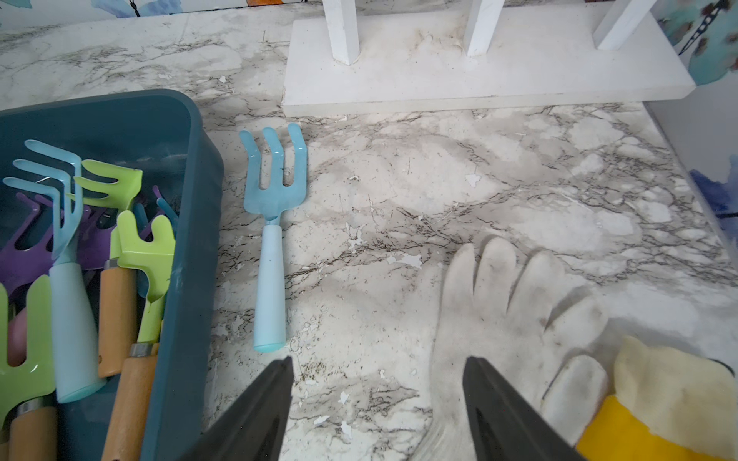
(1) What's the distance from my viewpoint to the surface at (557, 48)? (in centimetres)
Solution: Roughly 32 centimetres.
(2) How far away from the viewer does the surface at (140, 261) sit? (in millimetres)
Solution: Roughly 221 millimetres.
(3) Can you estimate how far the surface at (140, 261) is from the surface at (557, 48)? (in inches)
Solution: Roughly 19 inches.
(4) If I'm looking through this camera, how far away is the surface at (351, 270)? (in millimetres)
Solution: Roughly 242 millimetres.
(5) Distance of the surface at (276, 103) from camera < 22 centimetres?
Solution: No.
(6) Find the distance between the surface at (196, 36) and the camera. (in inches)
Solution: Roughly 15 inches.
